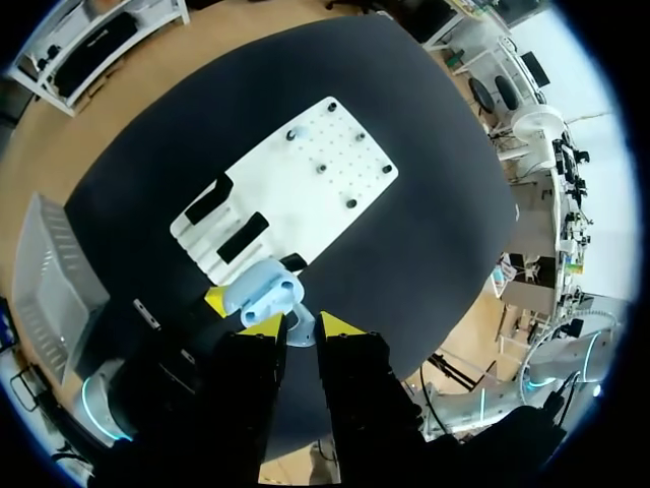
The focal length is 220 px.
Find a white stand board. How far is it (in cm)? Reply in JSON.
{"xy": [310, 183], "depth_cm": 27.2}
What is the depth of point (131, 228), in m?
0.224
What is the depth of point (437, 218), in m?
0.328
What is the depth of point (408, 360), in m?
0.329
